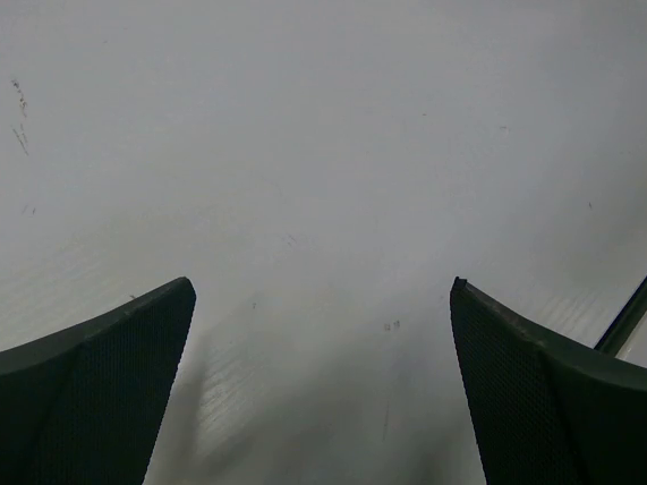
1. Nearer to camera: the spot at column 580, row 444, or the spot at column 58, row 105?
the spot at column 580, row 444
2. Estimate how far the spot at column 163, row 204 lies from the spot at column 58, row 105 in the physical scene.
78 millimetres
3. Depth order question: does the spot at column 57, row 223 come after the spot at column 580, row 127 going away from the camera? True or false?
false
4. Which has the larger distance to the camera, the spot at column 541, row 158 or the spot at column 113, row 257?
the spot at column 541, row 158
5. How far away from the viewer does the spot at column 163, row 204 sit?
219 millimetres
